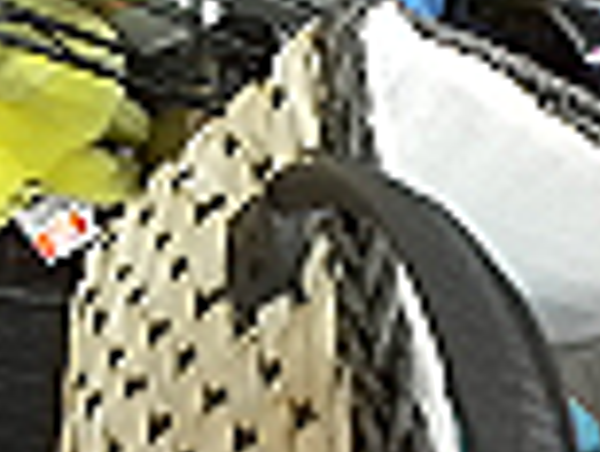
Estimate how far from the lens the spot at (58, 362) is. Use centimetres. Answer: 89.6cm
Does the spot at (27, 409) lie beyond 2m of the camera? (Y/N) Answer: N
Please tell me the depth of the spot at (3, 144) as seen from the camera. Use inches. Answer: 24.3in
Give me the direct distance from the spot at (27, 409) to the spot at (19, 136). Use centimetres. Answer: 39.2cm
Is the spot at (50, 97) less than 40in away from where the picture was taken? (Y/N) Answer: Y
